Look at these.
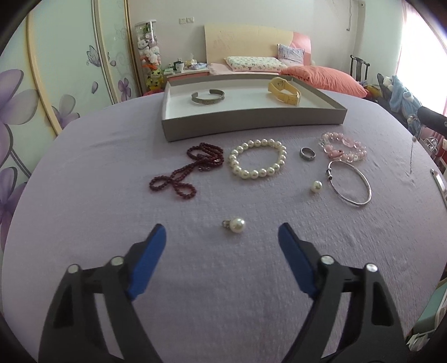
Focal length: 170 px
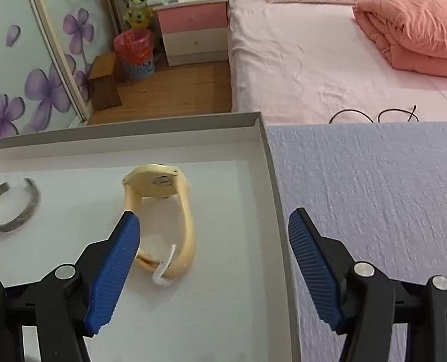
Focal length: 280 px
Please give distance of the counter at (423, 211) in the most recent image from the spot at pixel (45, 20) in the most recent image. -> about 153.8 cm
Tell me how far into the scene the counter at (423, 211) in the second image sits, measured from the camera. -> about 19.3 cm
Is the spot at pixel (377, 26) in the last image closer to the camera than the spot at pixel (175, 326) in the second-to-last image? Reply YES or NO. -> NO
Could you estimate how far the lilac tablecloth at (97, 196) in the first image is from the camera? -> about 16.6 cm
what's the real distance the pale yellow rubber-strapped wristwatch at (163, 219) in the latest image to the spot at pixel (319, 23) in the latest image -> about 126.8 cm
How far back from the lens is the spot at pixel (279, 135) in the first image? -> about 23.1 cm
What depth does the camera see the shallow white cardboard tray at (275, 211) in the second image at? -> about 18.6 cm
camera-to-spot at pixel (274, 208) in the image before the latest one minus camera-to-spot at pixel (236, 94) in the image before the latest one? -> about -17.5 cm
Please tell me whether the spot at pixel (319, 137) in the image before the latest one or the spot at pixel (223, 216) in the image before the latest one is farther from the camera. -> the spot at pixel (319, 137) in the image before the latest one
